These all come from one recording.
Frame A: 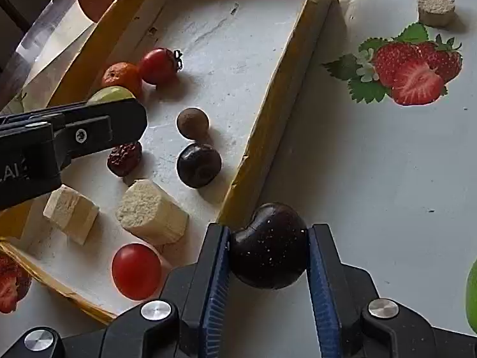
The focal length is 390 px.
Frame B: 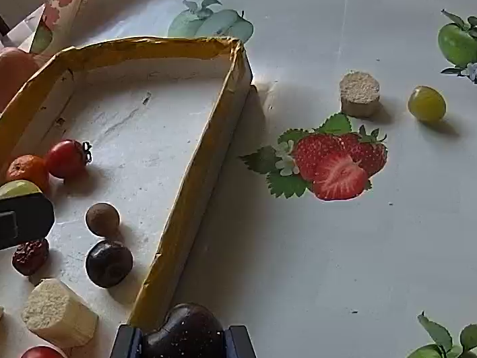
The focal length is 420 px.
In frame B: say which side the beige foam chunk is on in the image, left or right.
left
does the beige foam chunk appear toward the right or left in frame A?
left
